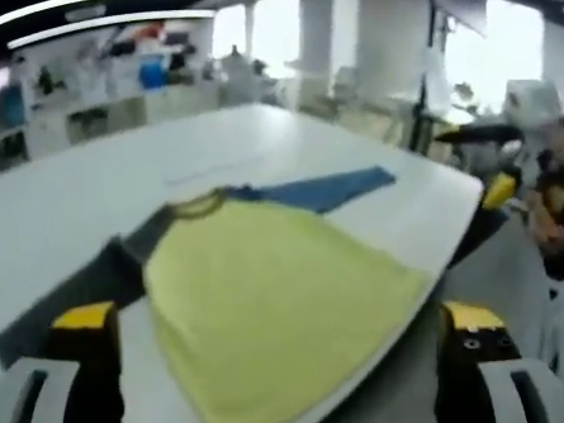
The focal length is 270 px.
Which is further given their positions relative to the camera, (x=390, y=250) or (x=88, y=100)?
(x=88, y=100)

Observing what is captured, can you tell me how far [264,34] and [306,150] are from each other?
16.577ft

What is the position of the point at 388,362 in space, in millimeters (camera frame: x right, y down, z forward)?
(129, 186, 273)

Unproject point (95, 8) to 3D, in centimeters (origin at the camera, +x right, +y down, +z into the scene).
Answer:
(-380.5, -407.8, 329.4)

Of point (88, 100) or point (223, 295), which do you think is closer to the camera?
point (223, 295)

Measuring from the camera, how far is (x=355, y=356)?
281 mm

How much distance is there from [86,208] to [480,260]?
2.583 feet

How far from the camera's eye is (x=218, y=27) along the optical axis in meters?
4.63

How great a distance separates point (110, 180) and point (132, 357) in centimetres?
52.5

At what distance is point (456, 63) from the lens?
283.0cm

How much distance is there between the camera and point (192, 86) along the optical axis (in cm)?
230.6

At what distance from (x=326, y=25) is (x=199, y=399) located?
189.27 inches

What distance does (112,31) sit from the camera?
381.6cm

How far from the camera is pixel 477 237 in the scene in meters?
0.48

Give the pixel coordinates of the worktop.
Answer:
(13, 227)

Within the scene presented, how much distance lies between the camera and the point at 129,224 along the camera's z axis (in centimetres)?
47.2

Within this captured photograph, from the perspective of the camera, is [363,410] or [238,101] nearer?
[363,410]

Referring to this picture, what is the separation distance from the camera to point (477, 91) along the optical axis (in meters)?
2.78
